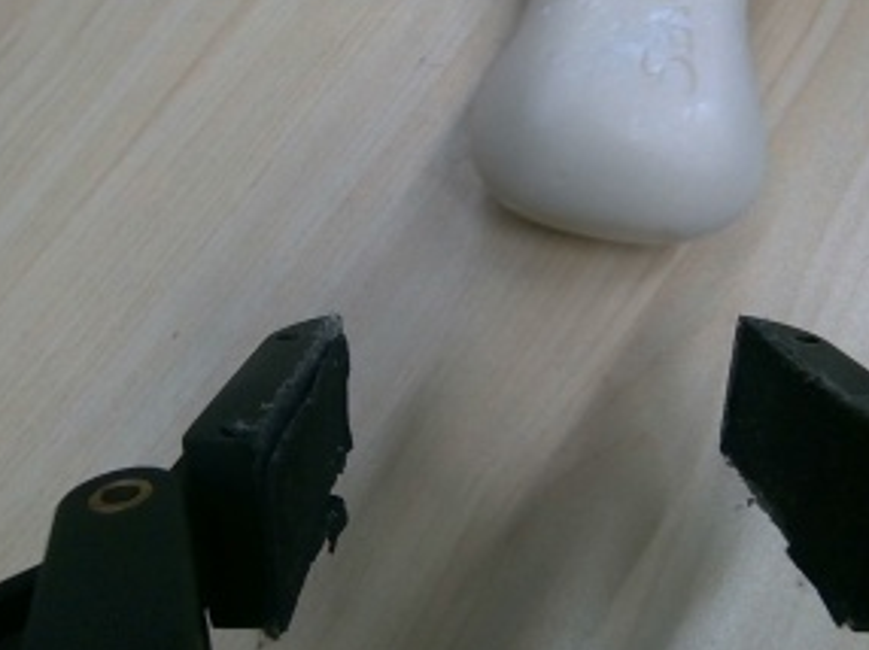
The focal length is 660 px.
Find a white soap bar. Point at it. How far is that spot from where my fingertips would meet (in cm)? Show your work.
Where the fingertips would meet: pixel (536, 366), depth: about 11.4 cm
White soap bar: pixel (615, 116), depth: about 10.6 cm
Forward = object depth - fingertip depth = 10.6 - 11.4 = -0.8 cm
Right of the fingertips: about 1.2 cm
Down from the fingertips: about -4.0 cm
Total distance = sqrt(forward^2 + right^2 + down^2) = sqrt((-0.8)^2 + 1.2^2 + (-4.0)^2) = 4.3 cm
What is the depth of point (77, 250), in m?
0.135
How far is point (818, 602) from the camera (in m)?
0.119
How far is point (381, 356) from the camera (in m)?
0.130
